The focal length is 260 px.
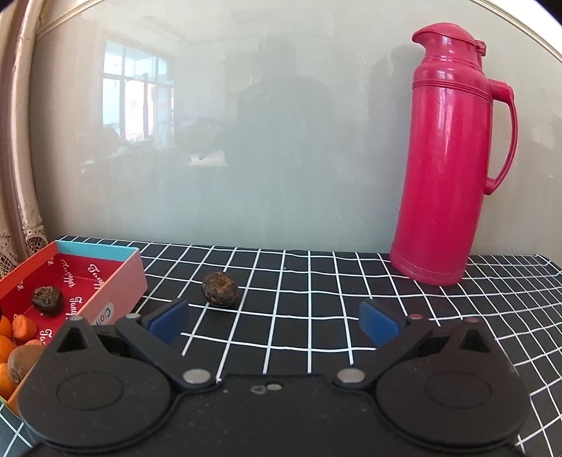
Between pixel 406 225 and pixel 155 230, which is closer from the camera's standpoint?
pixel 406 225

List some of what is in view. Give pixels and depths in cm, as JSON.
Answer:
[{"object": "tall red thermos", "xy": [446, 155], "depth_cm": 27.3}, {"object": "box", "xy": [121, 274], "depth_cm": 24.2}]

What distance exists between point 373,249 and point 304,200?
15.1 centimetres

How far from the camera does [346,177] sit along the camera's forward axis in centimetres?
40.4

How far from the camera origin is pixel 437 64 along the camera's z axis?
23.4 centimetres

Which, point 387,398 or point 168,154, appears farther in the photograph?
point 168,154

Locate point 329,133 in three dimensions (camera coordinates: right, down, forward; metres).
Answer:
(0.084, -0.166, 0.380)

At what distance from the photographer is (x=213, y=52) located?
338mm

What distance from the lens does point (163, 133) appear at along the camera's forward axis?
399 millimetres

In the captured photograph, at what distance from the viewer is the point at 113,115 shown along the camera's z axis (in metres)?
0.39

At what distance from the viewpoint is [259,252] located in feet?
1.35

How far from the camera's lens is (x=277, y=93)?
14.24 inches

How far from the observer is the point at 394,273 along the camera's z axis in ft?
1.17

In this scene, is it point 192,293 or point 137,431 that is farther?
point 192,293

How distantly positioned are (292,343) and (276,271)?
13.6cm

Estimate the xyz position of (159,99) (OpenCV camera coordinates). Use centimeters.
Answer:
(-20.3, -24.3, 37.4)

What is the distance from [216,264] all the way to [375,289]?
0.742 feet

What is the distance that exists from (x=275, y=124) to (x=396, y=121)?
197 mm
